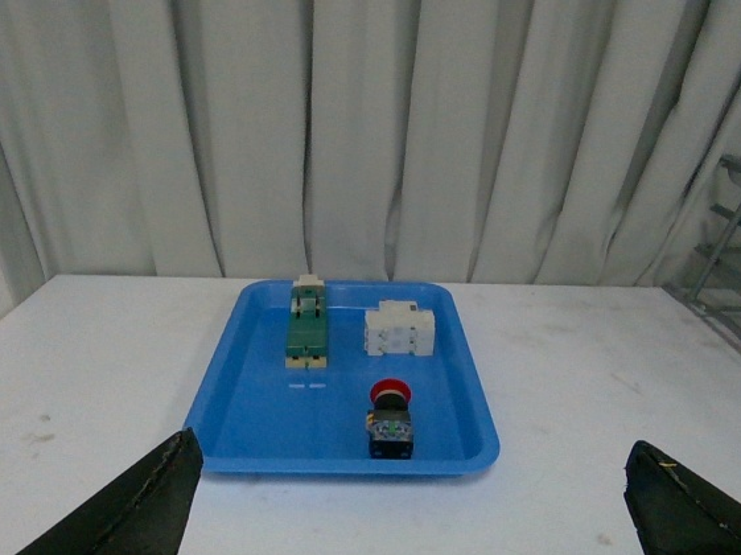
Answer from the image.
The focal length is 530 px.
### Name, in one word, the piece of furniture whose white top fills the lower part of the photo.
Table

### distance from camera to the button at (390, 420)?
Around 44.9 centimeters.

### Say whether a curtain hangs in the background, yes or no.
Yes, a pale curtain hangs across the background.

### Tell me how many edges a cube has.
A cube has twelve edges.

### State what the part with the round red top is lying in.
In a blue tray.

